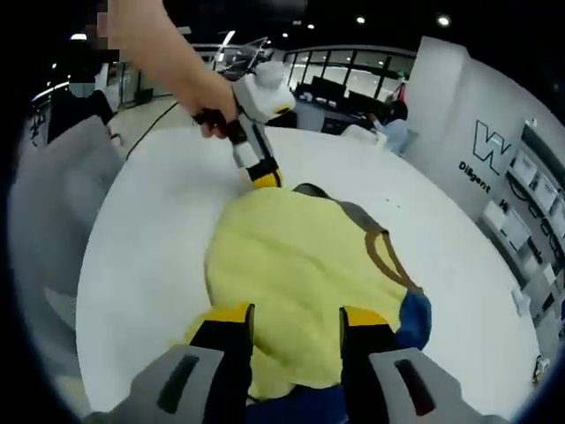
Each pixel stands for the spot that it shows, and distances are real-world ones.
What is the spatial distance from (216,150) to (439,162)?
8.542 feet

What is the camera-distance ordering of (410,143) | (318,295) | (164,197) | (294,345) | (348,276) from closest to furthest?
(294,345), (318,295), (348,276), (164,197), (410,143)

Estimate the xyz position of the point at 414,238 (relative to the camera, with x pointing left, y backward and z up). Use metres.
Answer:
(-0.247, -0.321, -0.035)

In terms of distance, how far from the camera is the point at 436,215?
1.478ft

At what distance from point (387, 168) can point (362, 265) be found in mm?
536

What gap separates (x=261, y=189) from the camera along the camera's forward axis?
252mm

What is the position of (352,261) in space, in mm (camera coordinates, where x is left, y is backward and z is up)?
(-78, -231, -52)

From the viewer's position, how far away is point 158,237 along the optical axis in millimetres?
191

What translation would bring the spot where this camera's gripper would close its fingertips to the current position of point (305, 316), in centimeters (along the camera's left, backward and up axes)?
(0.0, -2.0, -2.8)

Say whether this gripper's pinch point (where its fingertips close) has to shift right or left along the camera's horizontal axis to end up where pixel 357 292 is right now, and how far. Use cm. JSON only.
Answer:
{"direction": "right", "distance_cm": 6.4}

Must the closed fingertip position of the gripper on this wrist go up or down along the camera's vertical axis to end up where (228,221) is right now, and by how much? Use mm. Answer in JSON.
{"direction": "up", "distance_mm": 55}

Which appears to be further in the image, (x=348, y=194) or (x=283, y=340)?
(x=348, y=194)

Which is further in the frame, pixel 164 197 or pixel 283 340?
pixel 164 197

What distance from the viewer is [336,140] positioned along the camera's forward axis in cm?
71.3

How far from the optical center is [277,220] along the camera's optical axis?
219mm

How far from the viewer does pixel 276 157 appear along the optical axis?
43.1 centimetres

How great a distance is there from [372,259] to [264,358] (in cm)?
19.2

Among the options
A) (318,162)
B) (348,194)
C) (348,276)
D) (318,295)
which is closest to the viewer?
(318,295)

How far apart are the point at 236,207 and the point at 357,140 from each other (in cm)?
83.6

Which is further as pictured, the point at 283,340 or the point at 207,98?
the point at 207,98

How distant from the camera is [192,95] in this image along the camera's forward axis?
7.20 inches

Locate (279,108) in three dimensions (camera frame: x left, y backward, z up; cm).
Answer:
(1.7, -21.5, 14.9)

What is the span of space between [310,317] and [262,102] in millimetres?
240

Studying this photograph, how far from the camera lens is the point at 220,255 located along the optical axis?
0.18m

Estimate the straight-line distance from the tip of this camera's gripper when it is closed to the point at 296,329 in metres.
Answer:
0.03

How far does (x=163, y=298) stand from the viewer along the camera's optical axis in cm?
14.2

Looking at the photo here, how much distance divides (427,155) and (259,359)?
2754 millimetres
